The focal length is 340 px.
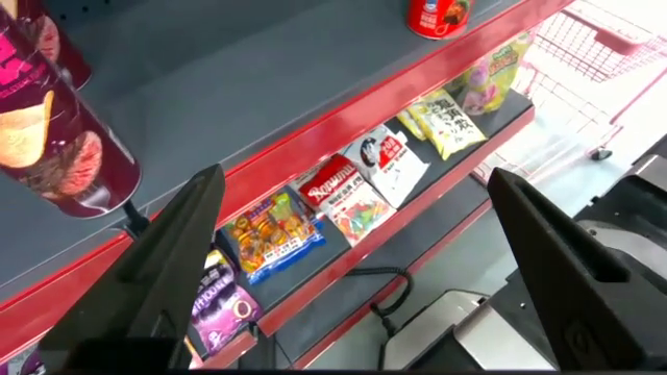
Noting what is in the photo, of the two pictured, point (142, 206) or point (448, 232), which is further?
point (448, 232)

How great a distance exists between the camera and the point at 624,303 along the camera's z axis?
0.073 metres

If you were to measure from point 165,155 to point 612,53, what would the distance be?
917 mm

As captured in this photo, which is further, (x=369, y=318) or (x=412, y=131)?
(x=369, y=318)

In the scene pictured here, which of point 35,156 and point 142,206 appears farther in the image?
point 142,206

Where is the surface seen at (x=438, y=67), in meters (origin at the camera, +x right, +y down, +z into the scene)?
(0.113, -0.136, 0.366)

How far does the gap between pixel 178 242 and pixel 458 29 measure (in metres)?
0.380

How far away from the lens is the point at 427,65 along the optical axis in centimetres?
35.7

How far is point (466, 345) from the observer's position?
1.019 feet

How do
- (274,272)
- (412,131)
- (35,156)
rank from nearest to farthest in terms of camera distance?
(35,156), (274,272), (412,131)

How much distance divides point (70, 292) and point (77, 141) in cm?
11.5

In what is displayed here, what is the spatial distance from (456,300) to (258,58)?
2.642 ft

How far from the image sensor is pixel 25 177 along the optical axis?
0.708 ft

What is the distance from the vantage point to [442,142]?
806 millimetres

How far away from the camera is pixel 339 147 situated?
334 mm

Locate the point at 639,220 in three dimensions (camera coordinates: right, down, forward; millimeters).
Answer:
(345, 30, 384)

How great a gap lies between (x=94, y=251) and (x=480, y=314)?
33.6 cm

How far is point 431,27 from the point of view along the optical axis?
364 mm

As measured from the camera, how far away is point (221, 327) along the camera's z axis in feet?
1.981

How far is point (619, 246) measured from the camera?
0.366 m

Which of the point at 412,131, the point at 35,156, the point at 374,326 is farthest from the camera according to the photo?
the point at 374,326

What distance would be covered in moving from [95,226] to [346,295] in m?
0.874

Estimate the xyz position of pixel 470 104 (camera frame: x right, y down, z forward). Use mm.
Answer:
(348, -226, 866)
